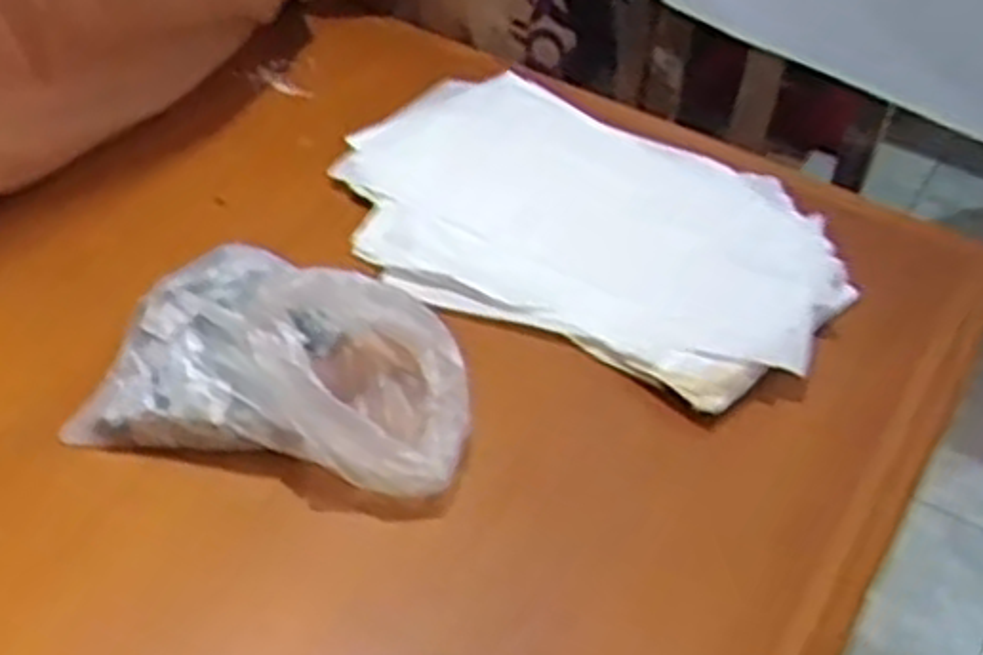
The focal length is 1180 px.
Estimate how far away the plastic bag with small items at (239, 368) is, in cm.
87.0
